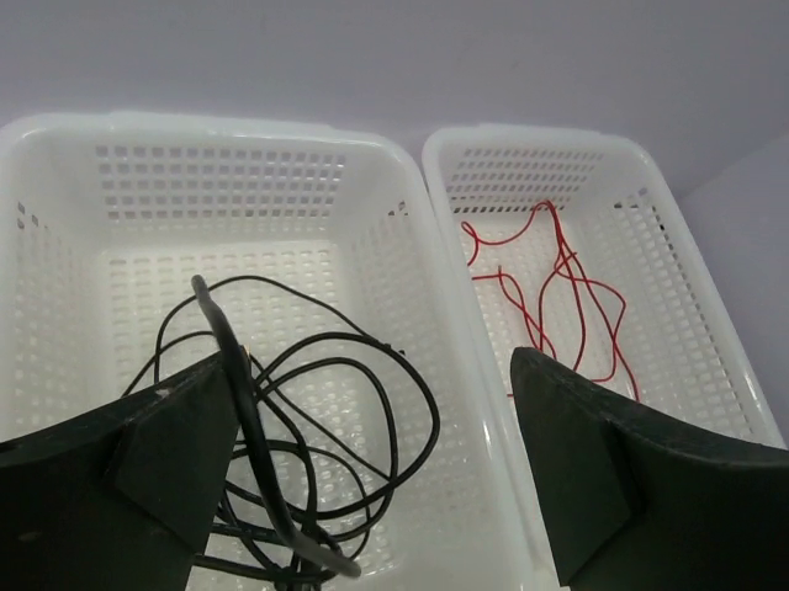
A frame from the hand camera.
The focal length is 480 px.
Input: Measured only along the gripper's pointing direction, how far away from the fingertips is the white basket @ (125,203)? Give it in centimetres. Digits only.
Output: 17.8
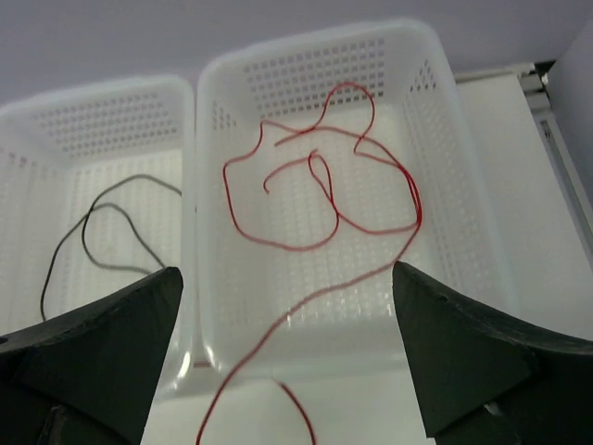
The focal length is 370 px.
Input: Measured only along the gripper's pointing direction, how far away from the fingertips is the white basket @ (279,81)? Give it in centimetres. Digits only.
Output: 33.0
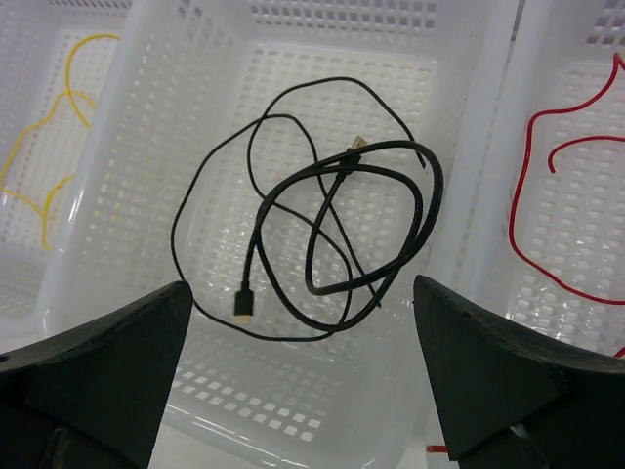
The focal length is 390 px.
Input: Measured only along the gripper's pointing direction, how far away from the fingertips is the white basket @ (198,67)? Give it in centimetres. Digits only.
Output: 24.9
